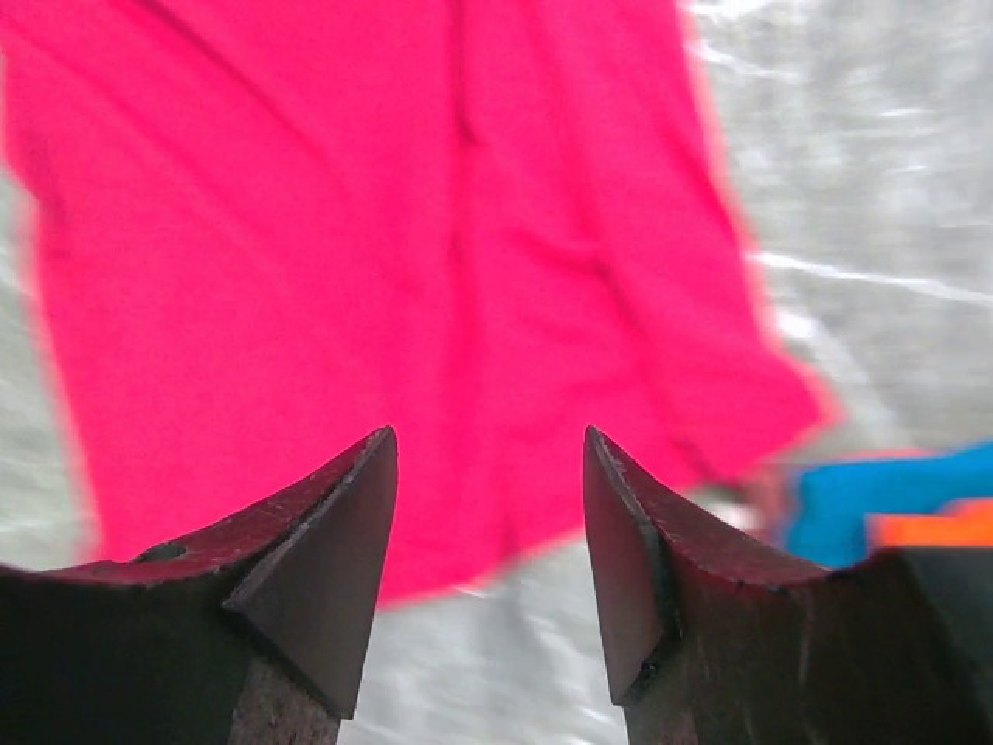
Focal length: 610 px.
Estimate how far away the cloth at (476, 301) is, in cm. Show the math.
Real size ~ 29.4 cm
Opposite edges: (39, 301), (753, 301)
Apparent size = 753 - 39 = 714 px
Depth = focal length * real size / apparent size = 610 * 29.4 / 714 = 25.1 cm
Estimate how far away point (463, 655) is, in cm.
27.2
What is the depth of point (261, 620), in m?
0.071
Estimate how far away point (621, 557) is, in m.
0.096
